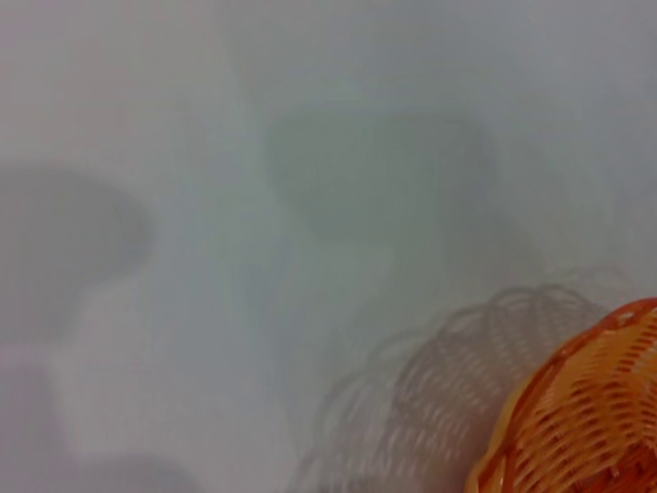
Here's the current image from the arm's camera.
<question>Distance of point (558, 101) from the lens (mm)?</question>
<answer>around 323 mm</answer>
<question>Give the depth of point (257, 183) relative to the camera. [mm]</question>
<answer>around 218 mm</answer>
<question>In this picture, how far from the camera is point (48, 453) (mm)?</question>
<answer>around 166 mm</answer>
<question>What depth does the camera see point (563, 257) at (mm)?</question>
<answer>around 293 mm</answer>
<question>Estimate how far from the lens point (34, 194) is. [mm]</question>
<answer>around 180 mm</answer>
